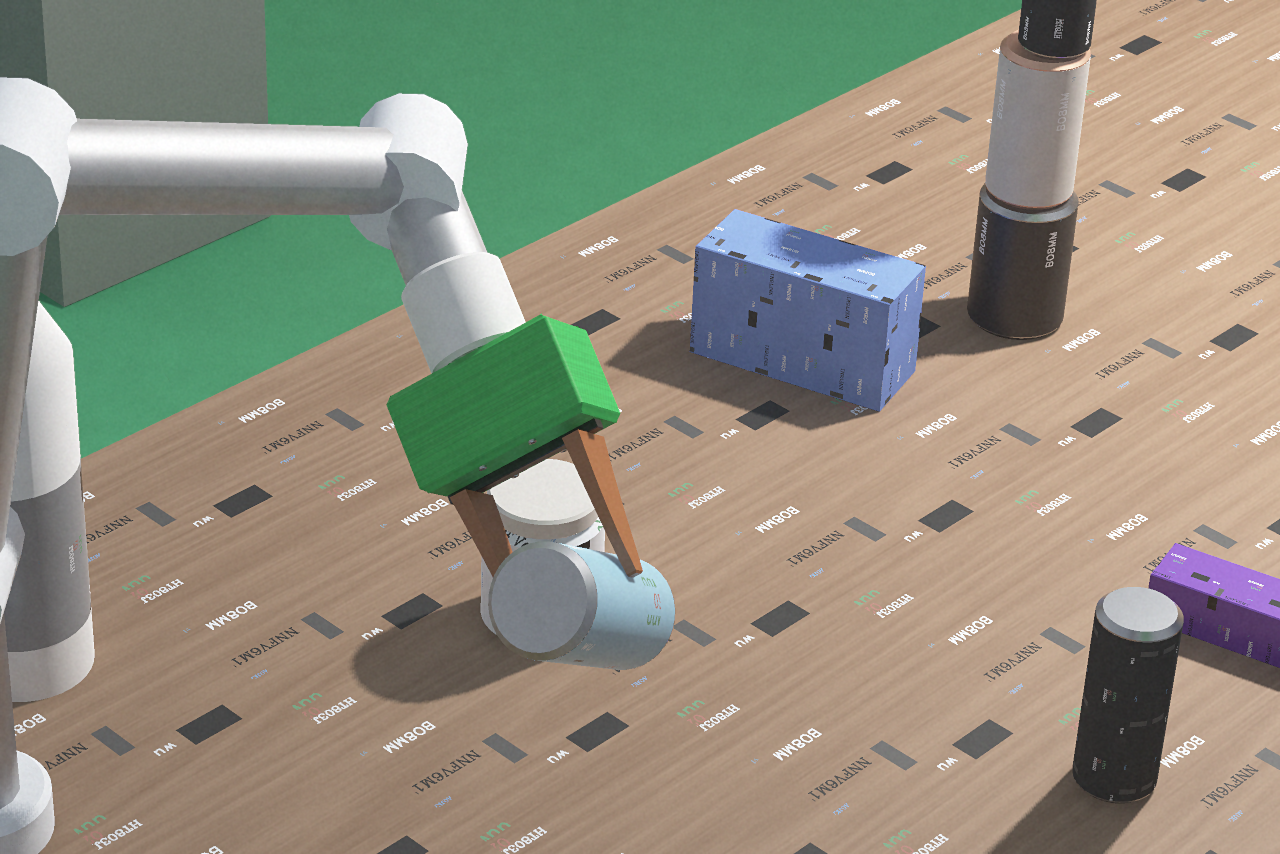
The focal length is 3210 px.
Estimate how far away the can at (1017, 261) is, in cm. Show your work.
Real size: about 7.2 cm
Edges: (973, 257), (1069, 267)
Size in the image = sqrt((1069 - 973)^2 + (267 - 257)^2) = 97 px
Distance = focal length * real size / size in the image = 3210 * 7.2 / 97 = 238.3 cm
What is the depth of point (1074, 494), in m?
2.268
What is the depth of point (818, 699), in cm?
206.4
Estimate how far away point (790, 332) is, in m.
2.350
